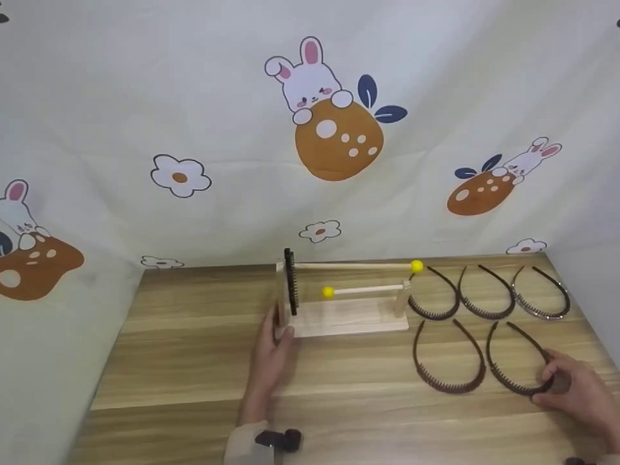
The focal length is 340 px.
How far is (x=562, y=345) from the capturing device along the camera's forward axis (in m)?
0.640

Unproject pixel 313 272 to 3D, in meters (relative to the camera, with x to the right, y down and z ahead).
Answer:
(0.011, 0.098, 0.823)

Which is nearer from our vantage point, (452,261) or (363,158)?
(363,158)

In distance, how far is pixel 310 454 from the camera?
0.560 m

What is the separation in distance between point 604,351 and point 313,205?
661 mm

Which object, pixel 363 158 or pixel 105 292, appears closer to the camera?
pixel 363 158

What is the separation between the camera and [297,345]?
2.287ft

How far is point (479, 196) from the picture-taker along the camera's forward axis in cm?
63.5

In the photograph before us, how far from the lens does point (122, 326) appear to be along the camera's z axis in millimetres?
738

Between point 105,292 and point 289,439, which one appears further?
point 105,292

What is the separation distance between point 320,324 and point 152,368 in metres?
0.331

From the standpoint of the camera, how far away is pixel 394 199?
64.0 cm

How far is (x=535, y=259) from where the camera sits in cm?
80.9

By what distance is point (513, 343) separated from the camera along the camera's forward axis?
0.663 metres

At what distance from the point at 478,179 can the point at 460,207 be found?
75 mm

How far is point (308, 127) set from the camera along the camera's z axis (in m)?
0.487

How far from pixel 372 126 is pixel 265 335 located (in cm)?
42.1

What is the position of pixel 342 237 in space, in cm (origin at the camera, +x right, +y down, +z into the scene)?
(7.3, 1.1, 73.0)

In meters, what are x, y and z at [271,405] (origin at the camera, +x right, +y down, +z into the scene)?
(-0.067, 0.310, 0.616)

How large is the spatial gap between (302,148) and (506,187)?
0.406 meters

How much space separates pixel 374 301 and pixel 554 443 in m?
0.396

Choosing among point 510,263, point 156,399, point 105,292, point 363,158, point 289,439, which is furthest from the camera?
point 510,263

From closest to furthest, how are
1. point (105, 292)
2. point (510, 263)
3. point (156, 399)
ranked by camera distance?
point (156, 399) < point (105, 292) < point (510, 263)
